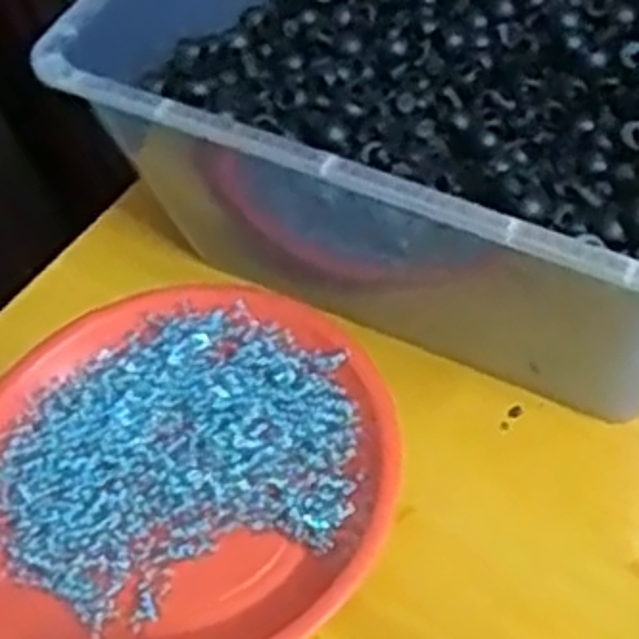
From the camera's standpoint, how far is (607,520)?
48.3 cm

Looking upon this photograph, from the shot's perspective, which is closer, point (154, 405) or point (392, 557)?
point (392, 557)

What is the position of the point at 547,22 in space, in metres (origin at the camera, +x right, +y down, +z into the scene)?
(0.119, -0.155, 0.590)

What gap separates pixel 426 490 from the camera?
0.504 m

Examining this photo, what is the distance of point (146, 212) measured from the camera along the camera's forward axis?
2.096 feet

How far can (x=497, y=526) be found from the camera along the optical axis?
0.490 meters

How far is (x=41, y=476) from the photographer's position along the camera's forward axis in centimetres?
52.2

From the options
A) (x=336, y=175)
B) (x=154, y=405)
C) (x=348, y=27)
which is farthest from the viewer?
(x=348, y=27)

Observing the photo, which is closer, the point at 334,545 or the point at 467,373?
the point at 334,545

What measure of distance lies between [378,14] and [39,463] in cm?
28.6

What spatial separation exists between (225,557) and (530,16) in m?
0.317

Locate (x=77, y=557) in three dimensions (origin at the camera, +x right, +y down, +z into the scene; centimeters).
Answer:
(-10.3, 10.2, 50.1)

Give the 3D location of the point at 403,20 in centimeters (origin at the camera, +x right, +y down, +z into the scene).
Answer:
(4.5, -15.7, 60.2)

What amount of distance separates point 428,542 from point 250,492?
8.2 centimetres

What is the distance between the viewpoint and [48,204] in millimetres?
794

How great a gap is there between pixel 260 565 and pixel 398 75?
0.255m

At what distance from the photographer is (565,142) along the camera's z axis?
1.842ft

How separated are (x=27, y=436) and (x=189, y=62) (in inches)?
7.55

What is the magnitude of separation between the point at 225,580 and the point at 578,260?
211 millimetres

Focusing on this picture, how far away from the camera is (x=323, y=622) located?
46.0 cm

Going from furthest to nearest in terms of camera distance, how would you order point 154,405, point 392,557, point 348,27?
point 348,27
point 154,405
point 392,557

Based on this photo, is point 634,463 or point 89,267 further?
point 89,267

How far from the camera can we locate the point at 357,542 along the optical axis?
18.85 inches
